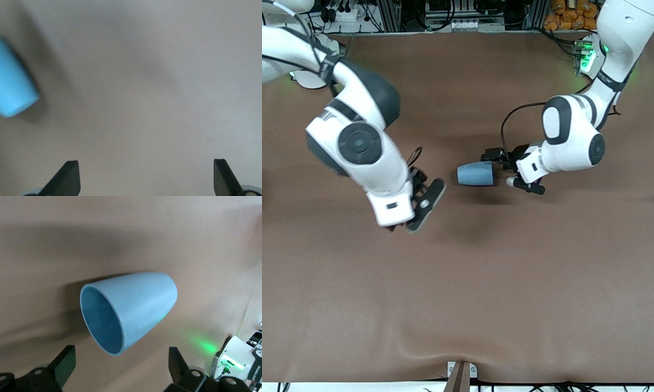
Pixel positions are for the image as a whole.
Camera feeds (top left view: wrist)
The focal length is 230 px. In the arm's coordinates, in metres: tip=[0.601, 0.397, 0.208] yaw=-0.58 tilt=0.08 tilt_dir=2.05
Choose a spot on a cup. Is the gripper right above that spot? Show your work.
Cup: at (1, 86)
Where the gripper would land: (163, 107)
Gap right in the picture: about -0.227 m
Gap up in the picture: about 0.041 m
Picture right, in the arm's axes = (cos(yaw), sin(yaw)) = (cos(-0.58), sin(-0.58)) = (0.836, -0.548)
Picture up, in the arm's axes = (-sin(yaw), cos(yaw)) = (0.548, 0.836)
Move = gap right * picture right + gap up * picture up = -0.227 * (0.836, -0.548) + 0.041 * (0.548, 0.836) = (-0.167, 0.159) m
Goal = tip + move = (0.601, 0.397) + (-0.167, 0.159) = (0.434, 0.556) m
Distance to move = sqrt((-0.167)^2 + 0.159^2) = 0.231 m
Lined up (within 0.02 m)? 0.231 >= 0.02, so no
